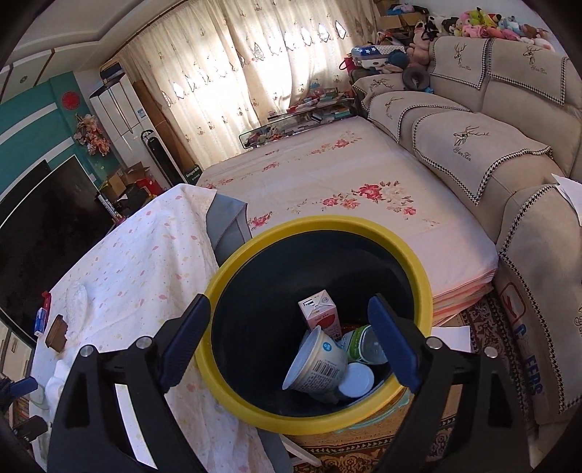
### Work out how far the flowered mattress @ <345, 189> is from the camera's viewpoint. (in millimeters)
1130 millimetres

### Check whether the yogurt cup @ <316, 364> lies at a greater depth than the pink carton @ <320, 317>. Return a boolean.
False

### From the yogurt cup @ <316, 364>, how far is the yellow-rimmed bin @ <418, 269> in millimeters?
141 millimetres

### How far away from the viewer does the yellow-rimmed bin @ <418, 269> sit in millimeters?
172 millimetres

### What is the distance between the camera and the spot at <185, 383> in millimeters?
147 millimetres

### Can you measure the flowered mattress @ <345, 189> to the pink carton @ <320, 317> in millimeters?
936 millimetres

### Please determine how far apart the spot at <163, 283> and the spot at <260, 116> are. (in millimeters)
2657 millimetres

